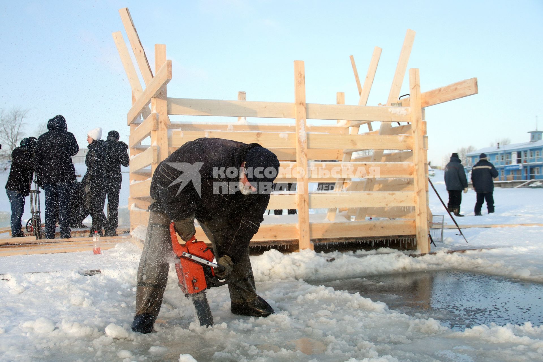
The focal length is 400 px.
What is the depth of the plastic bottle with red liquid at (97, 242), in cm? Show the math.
Opposite edges: (95, 230), (97, 254)
True size ≈ 34.6 cm
Apparent size = √((97 - 95)² + (254 - 230)²) = 24 px
Distance from the camera = focal length × true size / apparent size = 400 × 34.6 / 24 = 576.7 cm
